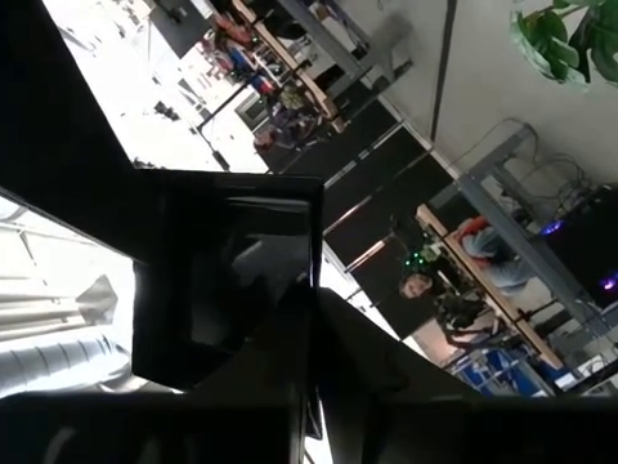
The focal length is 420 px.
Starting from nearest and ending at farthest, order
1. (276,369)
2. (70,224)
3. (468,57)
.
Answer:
(276,369) < (70,224) < (468,57)

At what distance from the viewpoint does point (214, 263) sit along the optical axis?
113 mm

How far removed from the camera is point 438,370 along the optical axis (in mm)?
66

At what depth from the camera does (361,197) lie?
4.221 metres

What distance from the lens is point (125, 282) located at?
2.554m

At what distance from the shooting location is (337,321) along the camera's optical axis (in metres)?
0.084

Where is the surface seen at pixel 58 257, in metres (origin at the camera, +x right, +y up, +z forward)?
(-1.802, -0.181, 2.851)

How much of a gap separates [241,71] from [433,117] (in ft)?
5.755

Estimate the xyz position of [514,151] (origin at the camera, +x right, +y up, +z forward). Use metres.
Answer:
(1.269, 0.499, 2.678)

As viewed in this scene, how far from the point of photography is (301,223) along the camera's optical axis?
104mm

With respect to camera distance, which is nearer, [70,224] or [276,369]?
[276,369]

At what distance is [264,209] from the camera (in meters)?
0.106

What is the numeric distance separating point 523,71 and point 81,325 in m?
2.912

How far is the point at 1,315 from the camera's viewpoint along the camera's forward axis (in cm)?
214.1

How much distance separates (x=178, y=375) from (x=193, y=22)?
13.575ft

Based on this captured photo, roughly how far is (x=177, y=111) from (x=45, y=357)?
3.174m

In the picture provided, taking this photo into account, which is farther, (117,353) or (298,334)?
(117,353)
